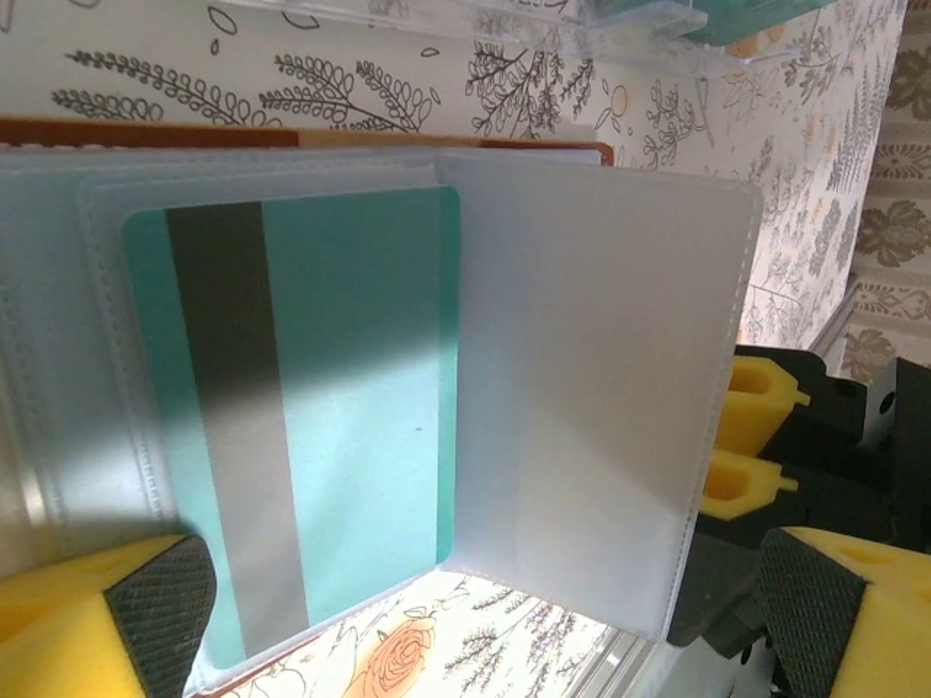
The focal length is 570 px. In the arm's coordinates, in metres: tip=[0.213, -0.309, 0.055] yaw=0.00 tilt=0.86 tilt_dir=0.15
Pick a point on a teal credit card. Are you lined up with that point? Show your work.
Teal credit card: pixel (336, 420)
Where the gripper would land if it went straight down: (371, 493)
Error right in the picture ≈ -0.006 m
Error up in the picture ≈ 0.019 m
Picture right, in the arm's axes = (cos(yaw), sin(yaw)) = (cos(0.00), sin(0.00)) = (1.000, 0.000)
Picture up, in the arm's axes = (-sin(yaw), cos(yaw)) = (0.000, 1.000)
Move = error right × picture right + error up × picture up = -0.006 × (1.000, 0.000) + 0.019 × (0.000, 1.000) = (-0.006, 0.019) m
New position = tip + move = (0.213, -0.309) + (-0.006, 0.019) = (0.207, -0.290) m
Length of the move = √((-0.006)² + 0.019²) = 0.01992 m
Lined up (within 0.02 m)? 0.01992 < 0.02, so yes
